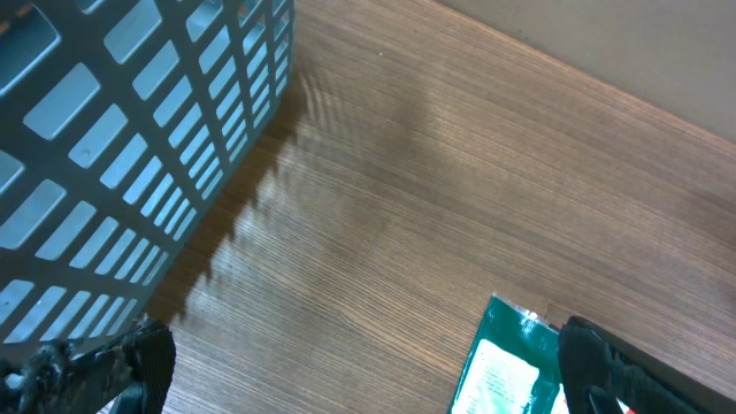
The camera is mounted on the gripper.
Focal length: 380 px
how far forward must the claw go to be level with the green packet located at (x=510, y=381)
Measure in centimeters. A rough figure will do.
~14 cm

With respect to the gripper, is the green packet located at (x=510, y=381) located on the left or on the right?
right

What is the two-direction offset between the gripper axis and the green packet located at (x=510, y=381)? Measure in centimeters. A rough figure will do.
11 cm right / 19 cm down

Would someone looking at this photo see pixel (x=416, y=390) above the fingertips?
no

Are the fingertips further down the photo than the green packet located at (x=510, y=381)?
no

